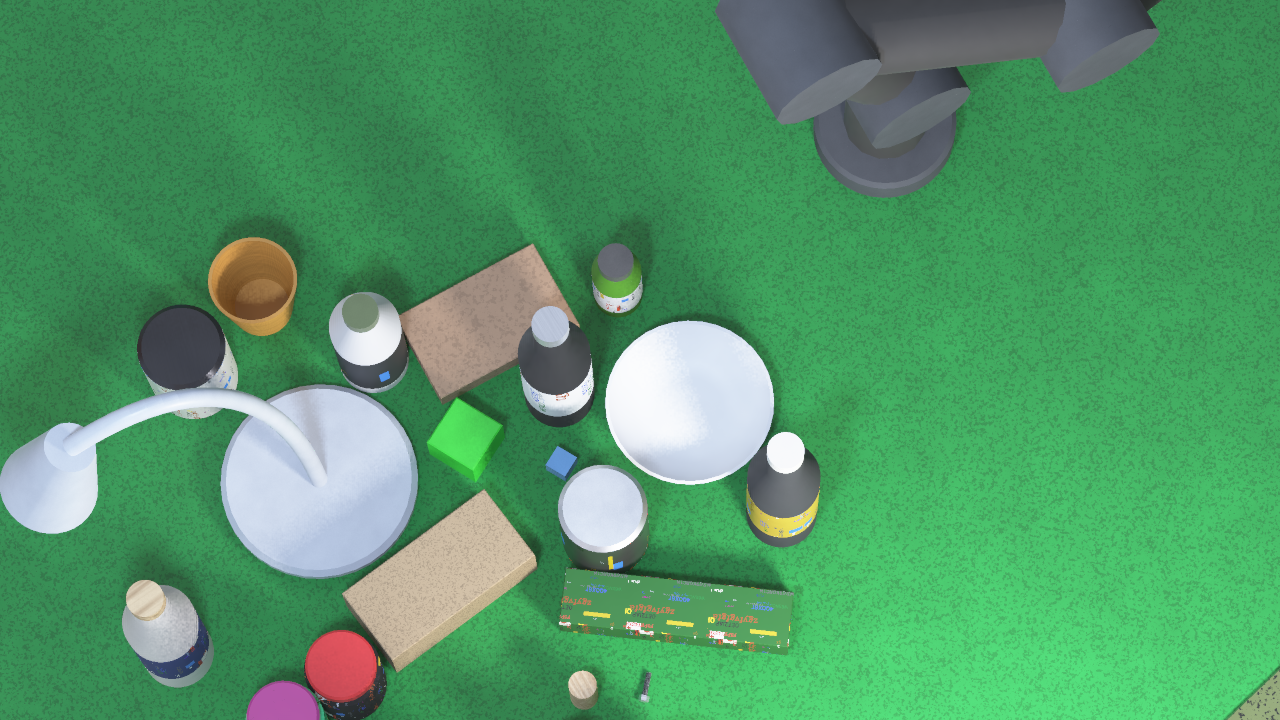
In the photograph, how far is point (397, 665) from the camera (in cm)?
375.1

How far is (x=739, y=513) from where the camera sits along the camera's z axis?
12.487 ft

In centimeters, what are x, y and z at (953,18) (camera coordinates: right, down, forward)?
(24.5, -26.7, 351.5)

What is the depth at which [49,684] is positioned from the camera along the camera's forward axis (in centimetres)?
377.9

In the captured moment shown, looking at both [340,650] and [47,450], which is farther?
[340,650]

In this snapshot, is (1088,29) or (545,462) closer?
(1088,29)

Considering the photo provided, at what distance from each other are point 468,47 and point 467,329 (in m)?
0.261

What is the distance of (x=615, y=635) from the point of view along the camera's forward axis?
3.774m

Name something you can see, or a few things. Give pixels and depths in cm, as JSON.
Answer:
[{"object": "can", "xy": [604, 519], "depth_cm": 369.4}, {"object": "cube", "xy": [466, 439], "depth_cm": 377.8}]

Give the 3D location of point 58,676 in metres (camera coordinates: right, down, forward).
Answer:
(-0.490, 0.266, 3.780)

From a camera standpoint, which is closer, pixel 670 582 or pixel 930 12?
pixel 930 12

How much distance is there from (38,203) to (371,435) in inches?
14.24

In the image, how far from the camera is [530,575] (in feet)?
12.452

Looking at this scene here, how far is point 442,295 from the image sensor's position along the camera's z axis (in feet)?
12.577

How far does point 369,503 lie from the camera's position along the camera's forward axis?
379.5 centimetres

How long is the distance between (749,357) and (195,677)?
539mm

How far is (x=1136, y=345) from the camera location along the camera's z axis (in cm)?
383.7

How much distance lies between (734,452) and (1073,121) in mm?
419
